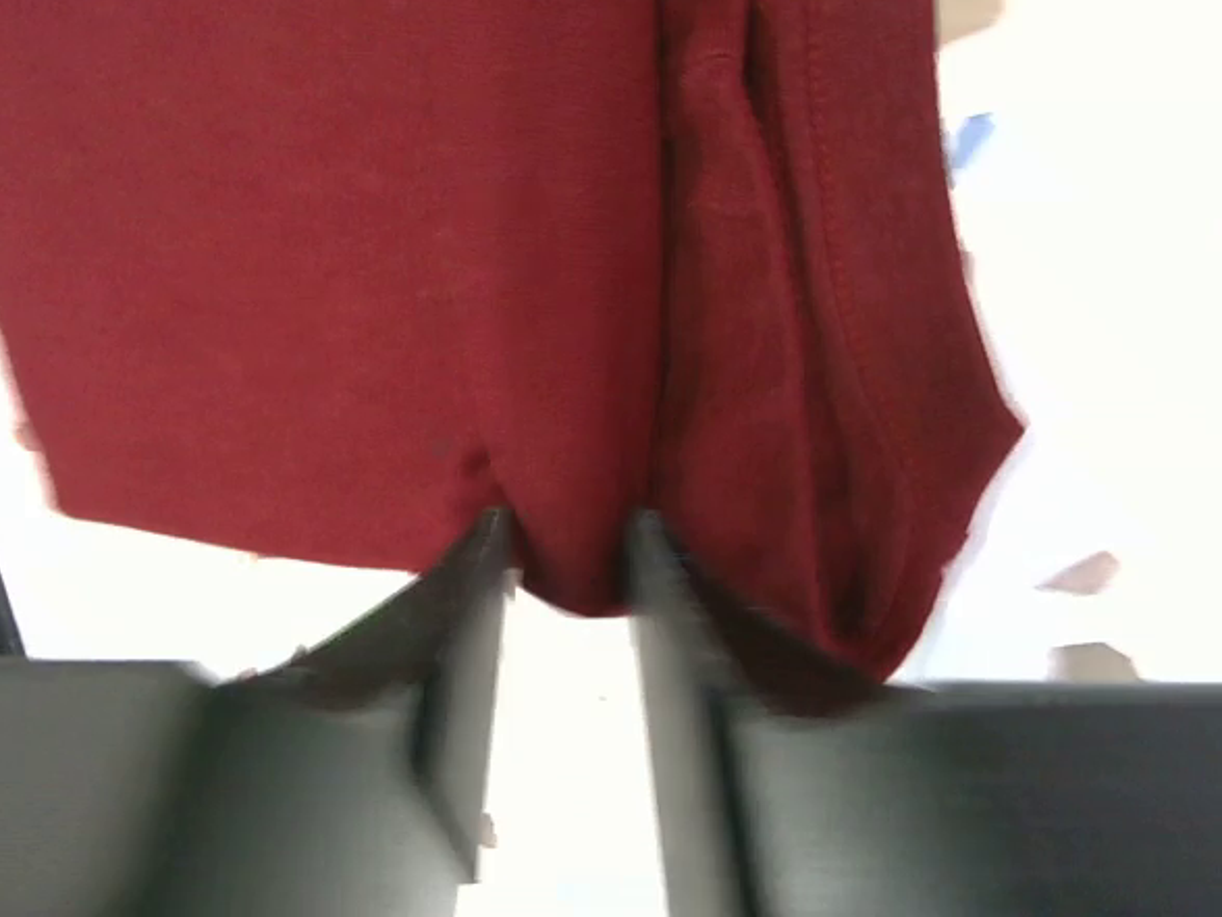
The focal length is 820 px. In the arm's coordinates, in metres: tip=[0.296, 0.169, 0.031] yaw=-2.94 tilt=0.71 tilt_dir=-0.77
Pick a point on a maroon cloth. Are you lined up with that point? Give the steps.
Maroon cloth: at (387, 229)
Going straight down, the gripper lands at: (565, 529)
Gap right in the picture ≈ -0.039 m
Gap up in the picture ≈ 0.052 m
Picture right, in the arm's axes = (cos(yaw), sin(yaw)) = (cos(-2.94), sin(-2.94)) = (-0.980, -0.200)
Picture up, in the arm's axes = (-sin(yaw), cos(yaw)) = (0.200, -0.980)
Move = gap right × picture right + gap up × picture up = -0.039 × (-0.980, -0.200) + 0.052 × (0.200, -0.980) = (0.049, -0.043) m
New position = tip + move = (0.296, 0.169) + (0.049, -0.043) = (0.345, 0.126) m
Length of the move = √(0.049² + (-0.043)²) = 0.065 m
Lined up (within 0.02 m)? 0.065 ≥ 0.02, so no
